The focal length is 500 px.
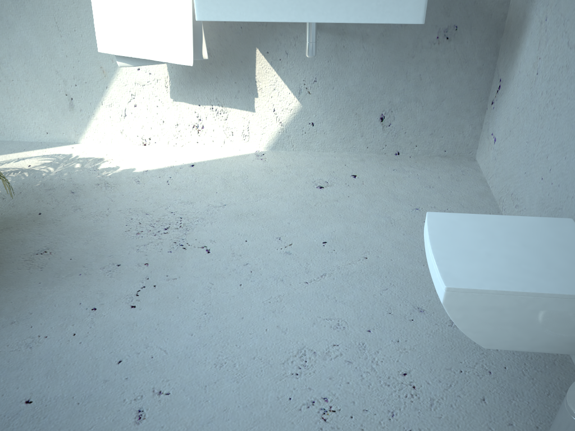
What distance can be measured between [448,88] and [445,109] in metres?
0.09

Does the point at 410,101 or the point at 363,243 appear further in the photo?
the point at 410,101

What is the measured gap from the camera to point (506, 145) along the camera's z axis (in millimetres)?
1958

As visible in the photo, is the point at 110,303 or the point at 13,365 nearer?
the point at 13,365

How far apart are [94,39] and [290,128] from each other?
3.19 feet

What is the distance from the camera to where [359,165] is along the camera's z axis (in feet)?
7.60

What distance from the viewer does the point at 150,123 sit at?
2441 millimetres

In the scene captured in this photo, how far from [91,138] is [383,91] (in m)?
1.46

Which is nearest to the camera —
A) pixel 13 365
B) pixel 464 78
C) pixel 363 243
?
pixel 13 365

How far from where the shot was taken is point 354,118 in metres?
2.32

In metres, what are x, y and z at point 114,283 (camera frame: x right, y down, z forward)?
(-0.57, 0.22, 1.63)

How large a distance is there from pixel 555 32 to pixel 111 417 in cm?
169

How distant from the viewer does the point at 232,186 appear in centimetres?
216

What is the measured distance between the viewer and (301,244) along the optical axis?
70.9 inches

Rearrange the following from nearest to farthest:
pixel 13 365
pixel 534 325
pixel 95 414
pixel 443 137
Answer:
pixel 534 325 < pixel 95 414 < pixel 13 365 < pixel 443 137

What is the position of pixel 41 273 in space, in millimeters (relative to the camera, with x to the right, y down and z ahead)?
(-830, 194, 1681)

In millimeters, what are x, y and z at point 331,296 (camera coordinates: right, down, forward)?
(138, 255, 1576)

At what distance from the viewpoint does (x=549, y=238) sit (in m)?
1.15

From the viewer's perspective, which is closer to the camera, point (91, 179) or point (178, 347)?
point (178, 347)

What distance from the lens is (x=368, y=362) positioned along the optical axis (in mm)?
1354

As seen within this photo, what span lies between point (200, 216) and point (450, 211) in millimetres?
994

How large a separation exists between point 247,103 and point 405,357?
4.67 ft

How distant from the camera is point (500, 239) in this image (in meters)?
1.14
